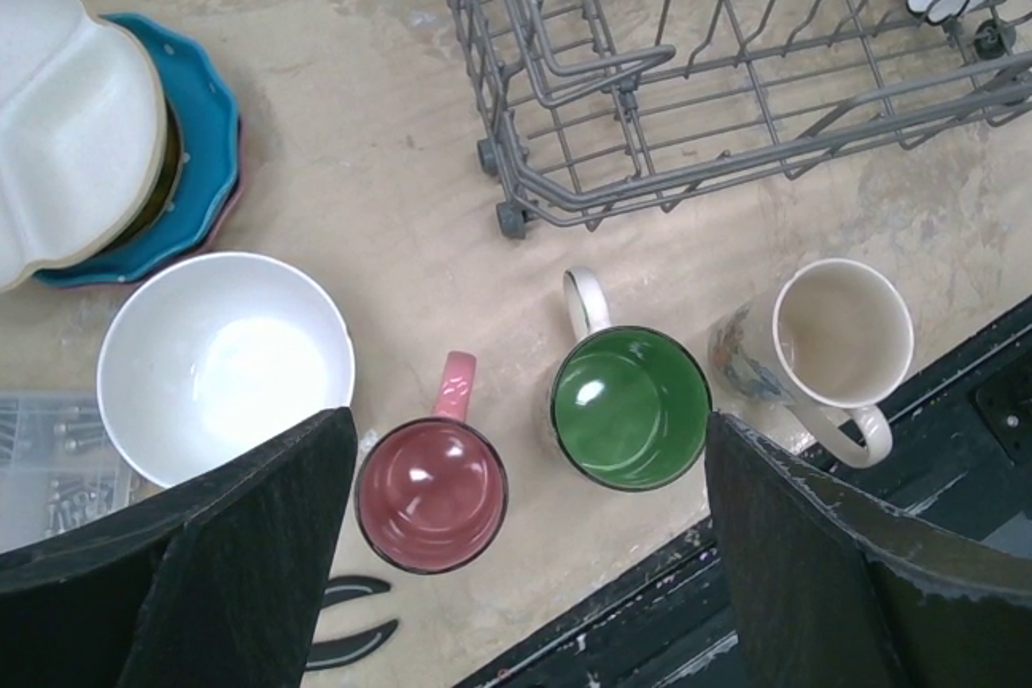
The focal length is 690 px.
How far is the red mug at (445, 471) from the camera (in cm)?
39.6
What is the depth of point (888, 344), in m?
0.437
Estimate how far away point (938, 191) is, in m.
0.603
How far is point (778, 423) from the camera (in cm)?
53.7
